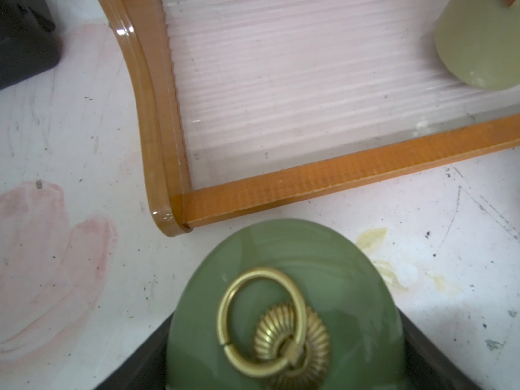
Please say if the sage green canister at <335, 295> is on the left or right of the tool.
right
